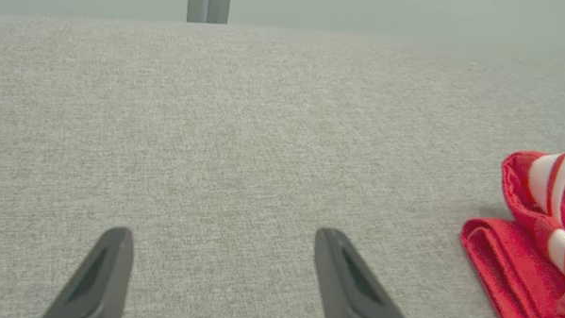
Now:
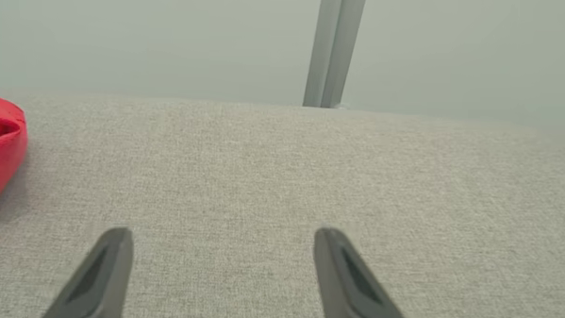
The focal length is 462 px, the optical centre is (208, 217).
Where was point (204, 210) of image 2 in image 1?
[15, 142]
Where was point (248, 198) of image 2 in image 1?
[75, 123]
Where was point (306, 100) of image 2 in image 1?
[189, 11]
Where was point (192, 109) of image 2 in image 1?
[27, 24]
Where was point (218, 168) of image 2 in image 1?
[42, 90]
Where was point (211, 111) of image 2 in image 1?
[50, 26]
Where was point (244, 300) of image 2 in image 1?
[50, 249]
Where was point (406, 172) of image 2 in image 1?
[267, 84]
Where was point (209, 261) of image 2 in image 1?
[12, 204]
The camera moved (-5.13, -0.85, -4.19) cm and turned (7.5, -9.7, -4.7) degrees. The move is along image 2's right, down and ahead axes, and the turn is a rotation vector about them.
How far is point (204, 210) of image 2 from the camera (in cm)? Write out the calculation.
In image 1: (15, 142)
Lens distortion: small
Without the rotation = (15, 142) rotated by (-7.5, 9.7, 4.7) degrees = (107, 194)
Shift in x = 107 - 204 = -97 px
Pixels from centre = 107 - 208 = -101 px
Depth = (focal length * move right - pixels from centre * move ahead) / shift = (462 * (-5.13) - (-101) * (-4.19)) / (-97) = (-2370.06 - 423.19) / (-97) = -2793.25 / (-97) = 28.8 cm
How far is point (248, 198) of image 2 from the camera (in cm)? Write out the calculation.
In image 1: (75, 123)
Lens distortion: small
Without the rotation = (75, 123) rotated by (-7.5, 9.7, 4.7) degrees = (163, 180)
Shift in x = 163 - 248 = -85 px
Pixels from centre = 163 - 208 = -45 px
Depth = (focal length * move right - pixels from centre * move ahead) / shift = (462 * (-5.13) - (-45) * (-4.19)) / (-85) = (-2370.06 - 188.55) / (-85) = -2558.61 / (-85) = 30.1 cm
